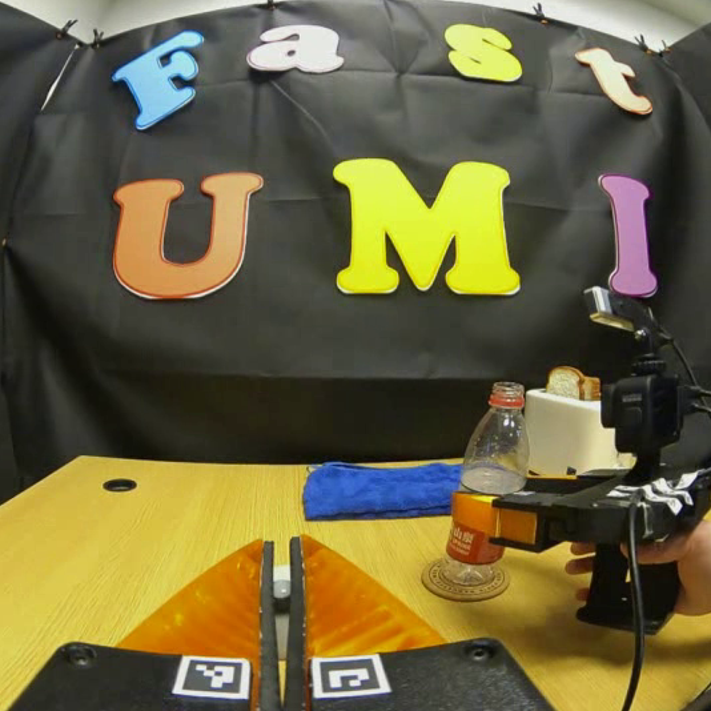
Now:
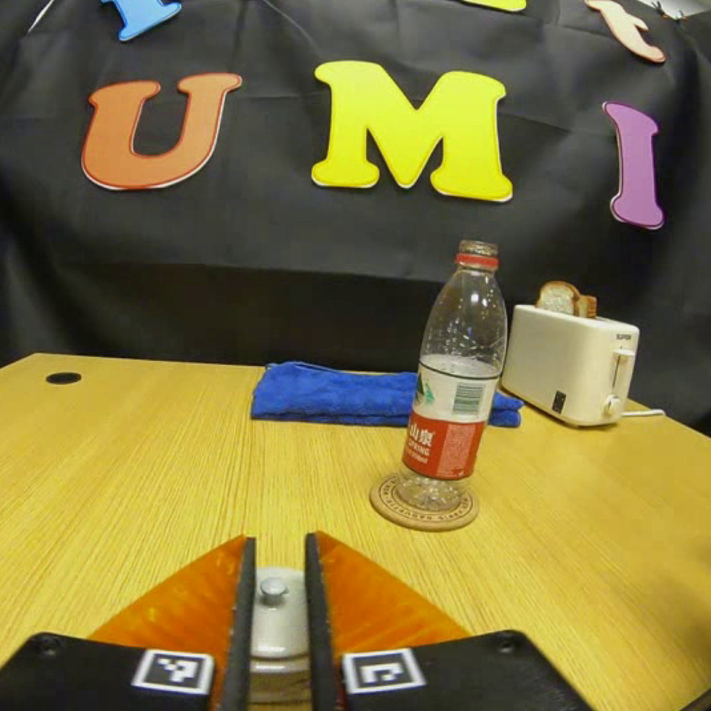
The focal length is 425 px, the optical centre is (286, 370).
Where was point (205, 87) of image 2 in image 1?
[228, 188]
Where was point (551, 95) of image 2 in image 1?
[550, 174]
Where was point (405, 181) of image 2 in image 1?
[423, 283]
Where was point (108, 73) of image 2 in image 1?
[129, 167]
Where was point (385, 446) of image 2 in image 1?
[426, 535]
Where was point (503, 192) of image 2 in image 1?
[512, 285]
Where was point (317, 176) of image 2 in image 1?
[342, 283]
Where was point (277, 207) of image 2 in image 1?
[307, 315]
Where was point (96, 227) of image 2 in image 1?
[134, 336]
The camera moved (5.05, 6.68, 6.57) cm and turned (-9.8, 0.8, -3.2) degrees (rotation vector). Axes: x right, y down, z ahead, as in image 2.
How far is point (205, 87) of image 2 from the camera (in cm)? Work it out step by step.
In image 1: (228, 188)
Lens distortion: too large to triangulate
Depth ≈ 61.2 cm
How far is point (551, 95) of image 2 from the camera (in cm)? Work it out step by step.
In image 1: (550, 174)
Lens distortion: too large to triangulate
Depth ≈ 50.4 cm
